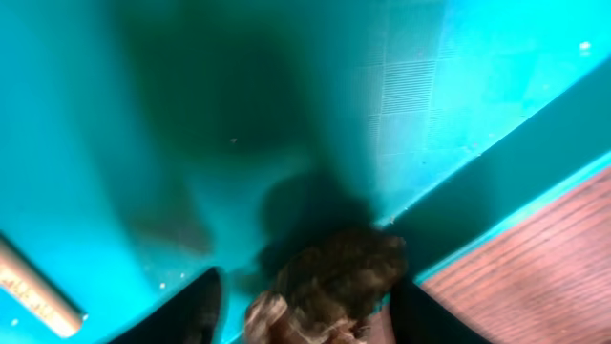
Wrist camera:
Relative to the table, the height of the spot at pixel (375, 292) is 1 in.
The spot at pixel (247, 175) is 0 in above the table.
